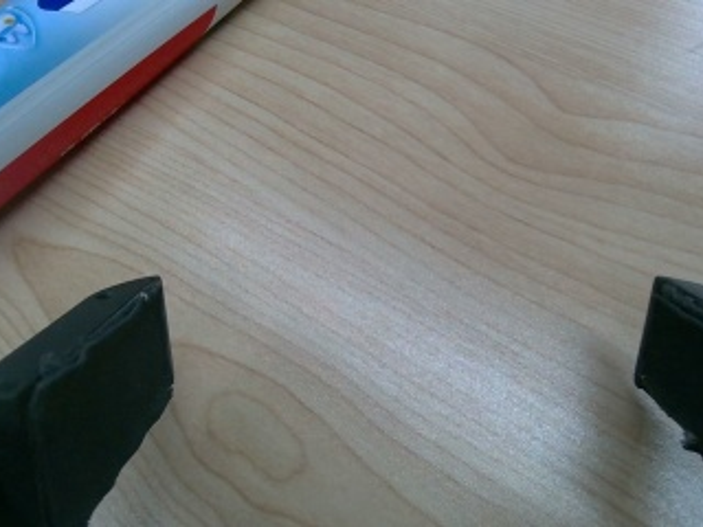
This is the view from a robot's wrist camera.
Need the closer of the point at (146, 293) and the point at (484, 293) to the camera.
the point at (146, 293)
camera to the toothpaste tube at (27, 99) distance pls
~125 mm
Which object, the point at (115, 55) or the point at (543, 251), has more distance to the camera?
the point at (115, 55)
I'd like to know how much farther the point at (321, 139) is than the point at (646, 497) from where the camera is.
~50 mm
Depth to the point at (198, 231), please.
~130 mm
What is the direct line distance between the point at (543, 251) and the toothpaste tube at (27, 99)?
~138 mm
